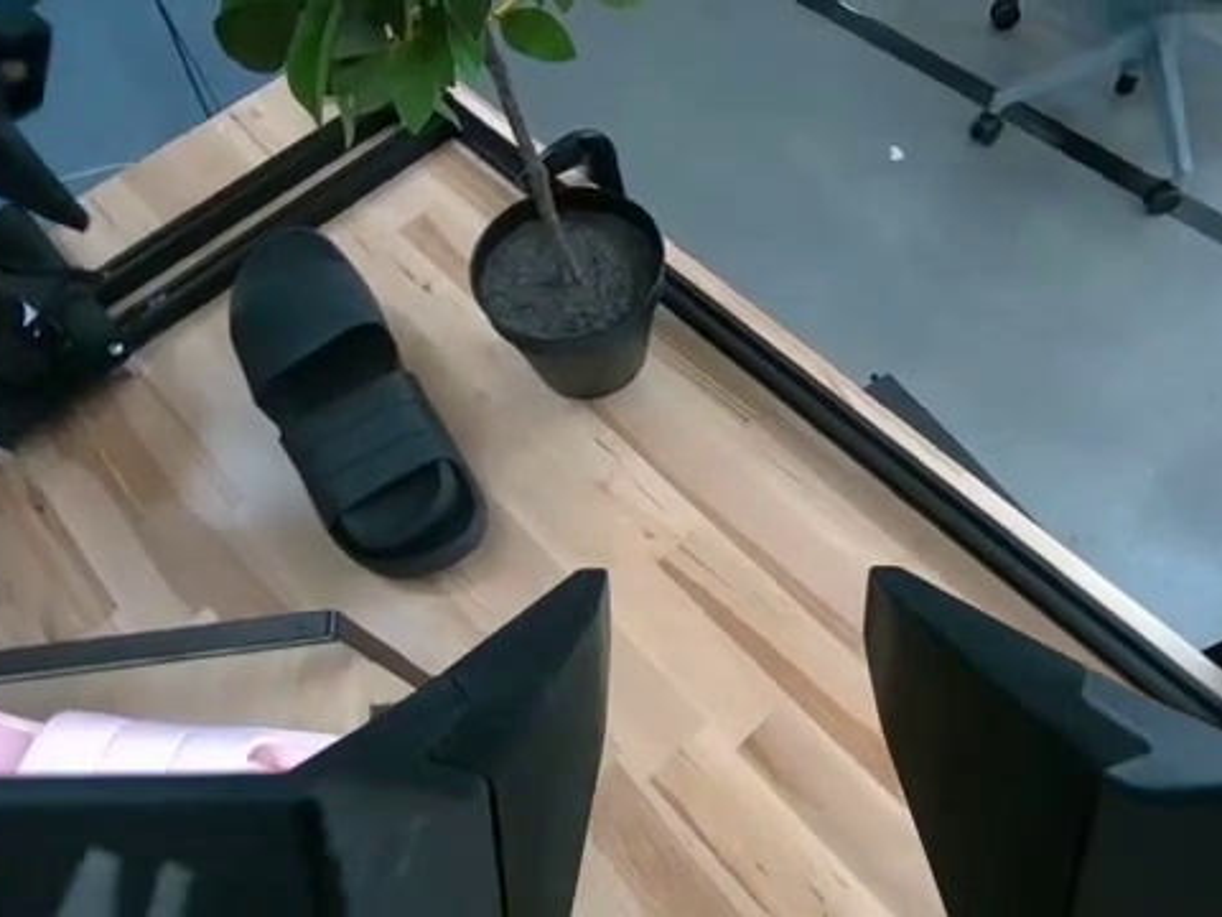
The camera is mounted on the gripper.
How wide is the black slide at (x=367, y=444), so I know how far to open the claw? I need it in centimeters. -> The black slide at (x=367, y=444): about 9.0 cm.
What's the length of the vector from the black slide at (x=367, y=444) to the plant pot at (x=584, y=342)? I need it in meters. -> The distance is about 0.148 m.
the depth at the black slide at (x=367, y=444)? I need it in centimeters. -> Estimated at 50.9 cm.
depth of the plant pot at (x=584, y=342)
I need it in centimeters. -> The camera is 49.6 cm from the plant pot at (x=584, y=342).
